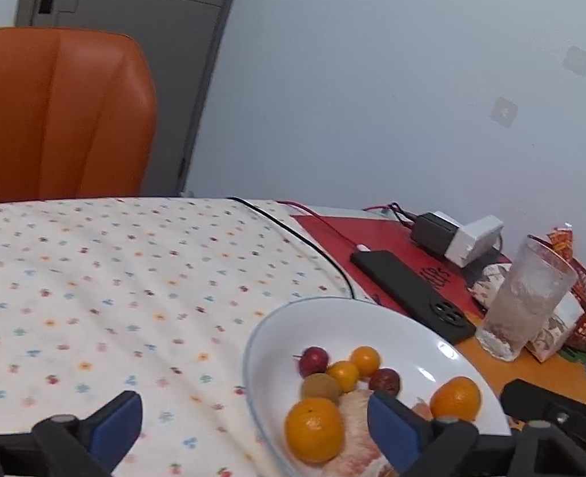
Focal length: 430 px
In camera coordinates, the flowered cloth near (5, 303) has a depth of 27cm.
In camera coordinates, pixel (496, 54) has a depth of 80cm.
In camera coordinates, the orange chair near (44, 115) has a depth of 78cm.
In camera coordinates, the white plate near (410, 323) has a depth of 36cm.
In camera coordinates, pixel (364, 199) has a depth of 115cm.
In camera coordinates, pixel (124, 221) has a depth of 43cm.
